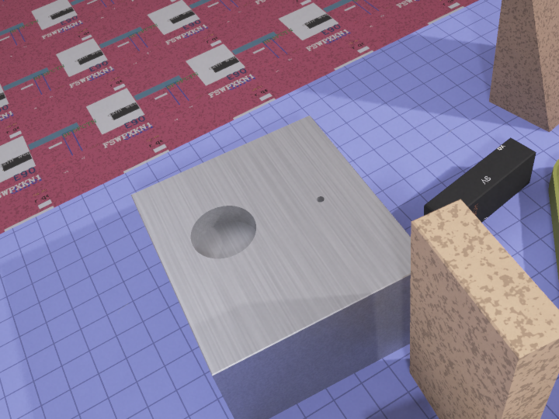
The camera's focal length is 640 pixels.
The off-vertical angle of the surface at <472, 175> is 90 degrees.
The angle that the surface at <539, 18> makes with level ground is 73 degrees.
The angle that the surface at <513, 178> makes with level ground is 90 degrees.
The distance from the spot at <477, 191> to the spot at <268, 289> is 16 centimeters.
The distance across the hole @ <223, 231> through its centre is 4 centimeters.
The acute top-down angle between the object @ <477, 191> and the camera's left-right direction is 39 degrees.
